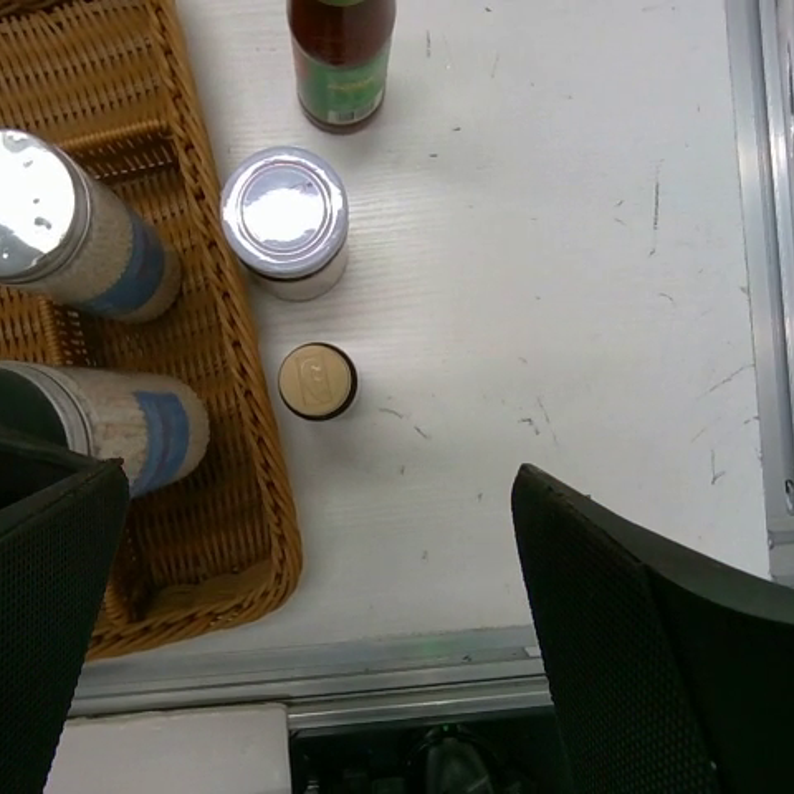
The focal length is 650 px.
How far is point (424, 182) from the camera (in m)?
0.40
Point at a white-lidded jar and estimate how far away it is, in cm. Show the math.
Position in the image: (283, 197)
Opposite edges: (224, 224), (348, 224)
Apparent span = 348 - 224 = 124 px
True span ≈ 5.9 cm
Depth = focal length × true span / apparent span = 650 × 5.9 / 124 = 30.9 cm
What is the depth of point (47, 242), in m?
0.24
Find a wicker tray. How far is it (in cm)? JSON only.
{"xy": [91, 75], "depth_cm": 39.0}
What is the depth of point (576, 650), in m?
0.11
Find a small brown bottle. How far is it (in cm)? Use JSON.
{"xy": [341, 37], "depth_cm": 29.5}
